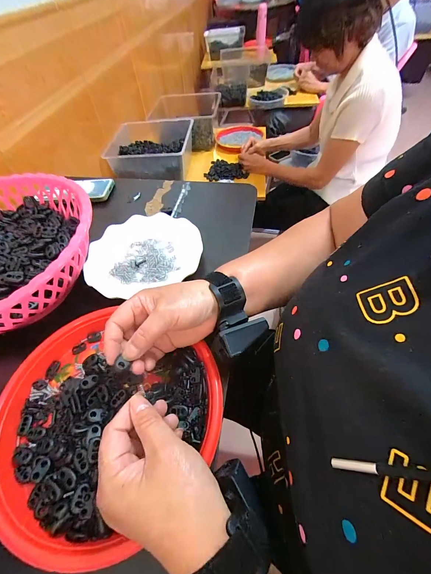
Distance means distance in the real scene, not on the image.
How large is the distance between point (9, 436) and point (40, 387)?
0.05 meters

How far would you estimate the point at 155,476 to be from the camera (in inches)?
6.64

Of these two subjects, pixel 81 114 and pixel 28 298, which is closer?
pixel 28 298

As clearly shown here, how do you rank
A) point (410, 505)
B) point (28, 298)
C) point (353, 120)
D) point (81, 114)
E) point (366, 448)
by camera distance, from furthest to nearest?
point (81, 114)
point (353, 120)
point (28, 298)
point (366, 448)
point (410, 505)

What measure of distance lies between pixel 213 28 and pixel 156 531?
112.29 inches

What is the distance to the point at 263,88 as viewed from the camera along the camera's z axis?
145.9 centimetres

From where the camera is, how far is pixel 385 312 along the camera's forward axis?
0.18 metres

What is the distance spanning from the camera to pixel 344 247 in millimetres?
233

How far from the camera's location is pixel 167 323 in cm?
24.5

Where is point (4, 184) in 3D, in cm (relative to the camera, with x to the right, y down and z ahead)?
(-34.8, -16.9, 41.2)

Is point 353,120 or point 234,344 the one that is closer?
point 234,344

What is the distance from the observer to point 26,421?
0.28 m

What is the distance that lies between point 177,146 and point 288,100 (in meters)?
0.80

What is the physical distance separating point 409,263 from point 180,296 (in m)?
0.19

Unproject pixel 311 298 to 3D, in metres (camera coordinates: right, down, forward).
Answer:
(0.087, 0.011, 0.232)

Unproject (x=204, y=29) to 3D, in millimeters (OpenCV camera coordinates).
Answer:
(-89, -1951, 1952)

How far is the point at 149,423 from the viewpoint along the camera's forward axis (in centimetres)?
19.8

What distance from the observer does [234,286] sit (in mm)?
282

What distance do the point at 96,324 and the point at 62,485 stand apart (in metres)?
0.17

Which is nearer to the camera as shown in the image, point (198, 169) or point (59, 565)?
point (59, 565)

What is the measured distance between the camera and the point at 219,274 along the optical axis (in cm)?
29.1

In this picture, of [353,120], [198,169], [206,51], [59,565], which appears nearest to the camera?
[59,565]

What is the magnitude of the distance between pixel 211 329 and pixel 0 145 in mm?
620
